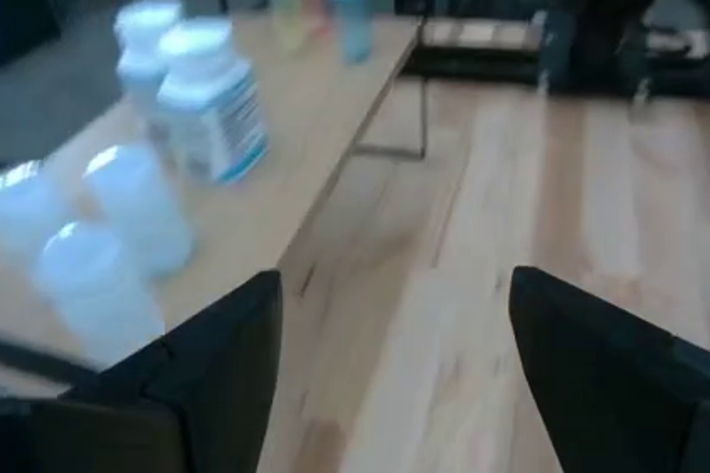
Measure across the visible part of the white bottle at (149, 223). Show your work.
Physical size ≈ 6.6 cm
Edge pixels: (111, 147), (172, 269)
Apparent size = √((172 − 111)² + (269 − 147)²) = 136 px
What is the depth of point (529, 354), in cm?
9.6
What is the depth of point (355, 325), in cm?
41.7
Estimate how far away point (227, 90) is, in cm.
29.8
